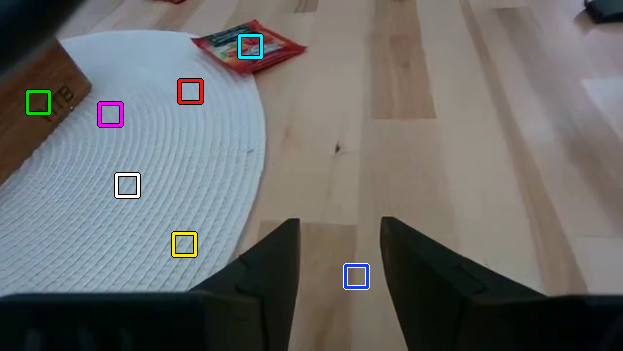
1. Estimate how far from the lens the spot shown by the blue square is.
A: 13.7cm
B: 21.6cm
A: 13.7cm
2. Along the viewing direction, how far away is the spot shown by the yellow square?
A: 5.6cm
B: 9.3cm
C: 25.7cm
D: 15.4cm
D: 15.4cm
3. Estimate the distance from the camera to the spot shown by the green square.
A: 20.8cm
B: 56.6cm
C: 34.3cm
A: 20.8cm
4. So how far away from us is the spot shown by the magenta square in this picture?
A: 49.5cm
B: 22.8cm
B: 22.8cm
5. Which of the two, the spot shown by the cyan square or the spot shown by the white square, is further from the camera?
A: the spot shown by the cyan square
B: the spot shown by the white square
A: the spot shown by the cyan square
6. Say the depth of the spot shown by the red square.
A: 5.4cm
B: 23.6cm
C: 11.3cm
B: 23.6cm
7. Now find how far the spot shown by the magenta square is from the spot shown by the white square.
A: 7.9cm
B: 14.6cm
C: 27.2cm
A: 7.9cm
